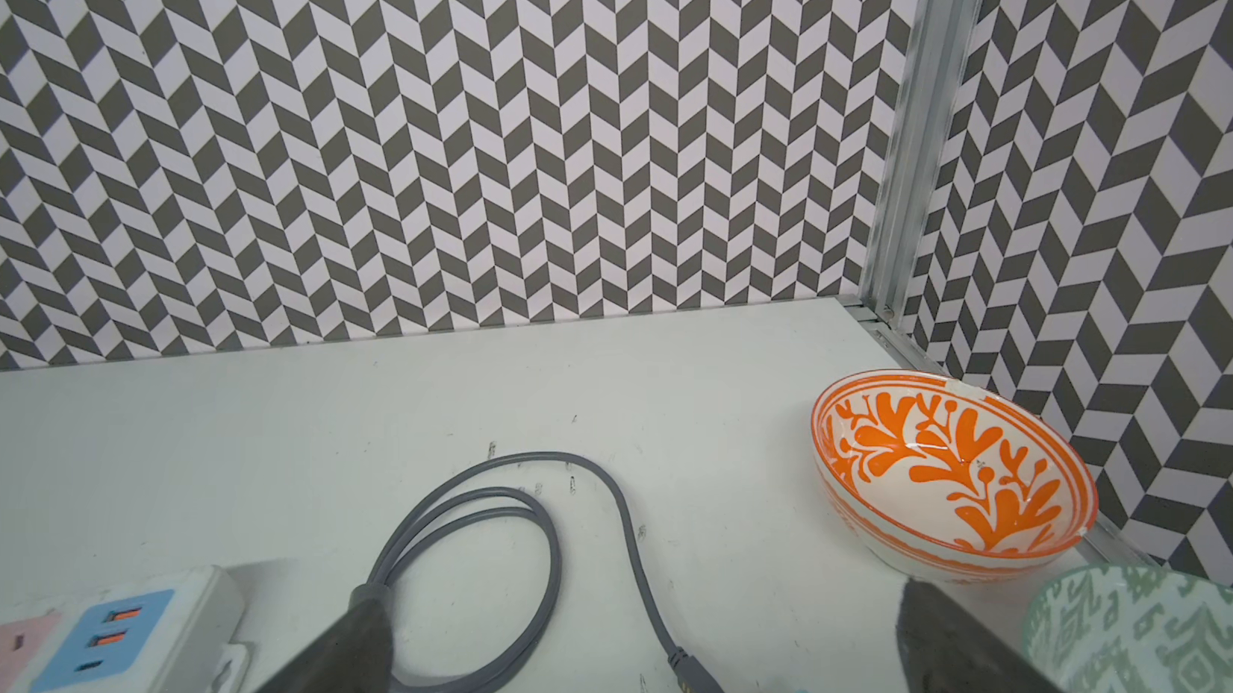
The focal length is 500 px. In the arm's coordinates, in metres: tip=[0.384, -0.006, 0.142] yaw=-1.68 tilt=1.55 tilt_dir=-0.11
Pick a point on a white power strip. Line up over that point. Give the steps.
White power strip: at (94, 673)
Spot straight below the gripper: below the picture
Error right in the picture ≈ -0.226 m
Error up in the picture ≈ 0.063 m
Picture right, in the arm's axes = (cos(yaw), sin(yaw)) = (cos(-1.68), sin(-1.68)) = (-0.109, -0.994)
Picture up, in the arm's axes = (-sin(yaw), cos(yaw)) = (0.994, -0.109)
Move = error right · picture right + error up · picture up = -0.226 · (-0.109, -0.994) + 0.063 · (0.994, -0.109) = (0.087, 0.218) m
New position = tip + move = (0.384, -0.006) + (0.087, 0.218) = (0.471, 0.212) m
Length of the move = √(0.087² + 0.218²) = 0.235 m
Lined up already (within 0.02 m)? 0.235 ≥ 0.02, so no
